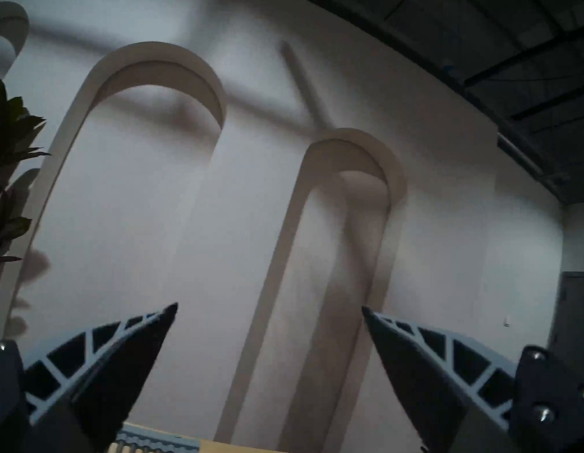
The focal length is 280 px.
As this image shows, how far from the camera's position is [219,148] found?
1.52 m

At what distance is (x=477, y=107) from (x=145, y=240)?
2932 mm

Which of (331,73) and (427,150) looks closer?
(331,73)

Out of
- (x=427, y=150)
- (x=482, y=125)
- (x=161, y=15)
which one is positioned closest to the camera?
(x=161, y=15)

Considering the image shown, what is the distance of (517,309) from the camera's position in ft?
8.49

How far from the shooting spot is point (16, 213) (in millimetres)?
1121

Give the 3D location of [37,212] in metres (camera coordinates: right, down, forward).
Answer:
(-1.367, -0.082, 1.277)

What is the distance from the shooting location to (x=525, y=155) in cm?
276.7

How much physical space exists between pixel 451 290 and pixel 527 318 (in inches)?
62.20

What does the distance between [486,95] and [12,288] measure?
387.0 centimetres

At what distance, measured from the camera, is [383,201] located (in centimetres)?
207.9

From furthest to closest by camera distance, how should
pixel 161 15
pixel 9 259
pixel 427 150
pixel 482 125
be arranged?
1. pixel 482 125
2. pixel 427 150
3. pixel 161 15
4. pixel 9 259

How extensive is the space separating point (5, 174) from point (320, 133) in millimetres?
1752

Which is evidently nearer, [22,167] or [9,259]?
[9,259]

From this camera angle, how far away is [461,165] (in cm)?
216.0

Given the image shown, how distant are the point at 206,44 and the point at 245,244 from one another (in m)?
1.20

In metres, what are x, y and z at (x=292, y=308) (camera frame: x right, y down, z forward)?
(0.006, 0.515, 1.755)

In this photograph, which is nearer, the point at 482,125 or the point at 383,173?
the point at 383,173

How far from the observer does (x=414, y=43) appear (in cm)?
218.4

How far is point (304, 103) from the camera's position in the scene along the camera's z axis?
1.73m

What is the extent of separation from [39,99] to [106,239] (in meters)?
0.84

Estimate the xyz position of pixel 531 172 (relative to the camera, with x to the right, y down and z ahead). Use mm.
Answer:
(2681, -614, 2873)

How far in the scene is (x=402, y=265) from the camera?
1841 mm
